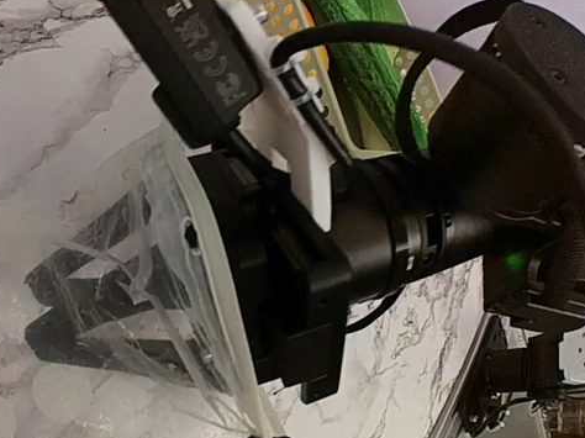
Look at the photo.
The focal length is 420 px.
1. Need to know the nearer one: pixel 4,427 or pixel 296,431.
Pixel 4,427
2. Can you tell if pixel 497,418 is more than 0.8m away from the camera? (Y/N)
N
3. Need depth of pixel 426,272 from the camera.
0.161m
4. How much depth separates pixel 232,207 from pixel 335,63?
0.248m
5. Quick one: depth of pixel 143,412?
0.211m
